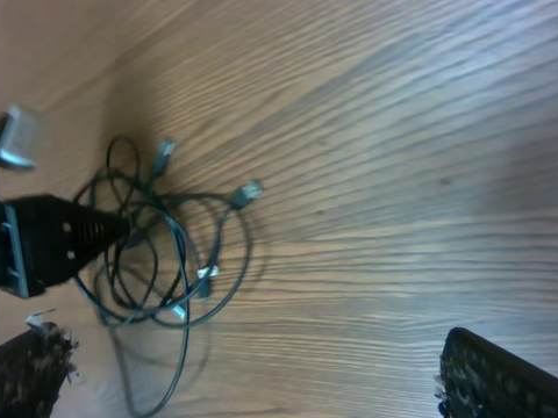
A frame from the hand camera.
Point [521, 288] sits 9.7 in from the camera.
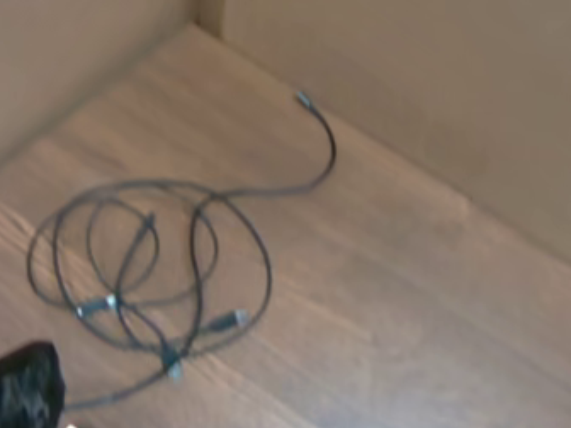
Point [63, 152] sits 27.5 in from the camera.
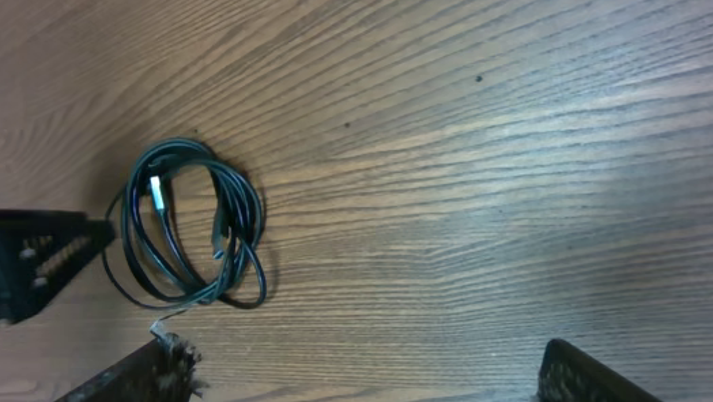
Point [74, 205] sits 18.2 in from the camera.
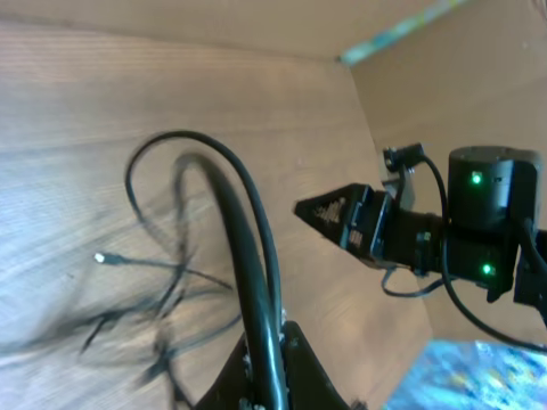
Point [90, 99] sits 19.5 in from the camera.
